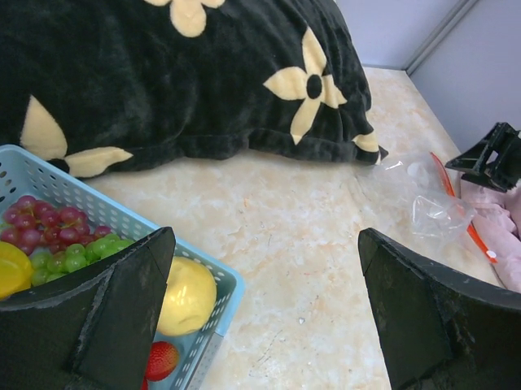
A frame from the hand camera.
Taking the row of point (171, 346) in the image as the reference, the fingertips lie above it.
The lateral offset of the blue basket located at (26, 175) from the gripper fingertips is 26.8 cm to the left.
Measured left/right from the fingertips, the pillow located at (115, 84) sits 16.6 cm to the left.
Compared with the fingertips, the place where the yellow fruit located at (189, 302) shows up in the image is lower.
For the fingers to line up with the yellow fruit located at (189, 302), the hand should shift 7.1 cm to the left.
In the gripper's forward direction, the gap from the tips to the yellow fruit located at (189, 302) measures 3.1 cm.
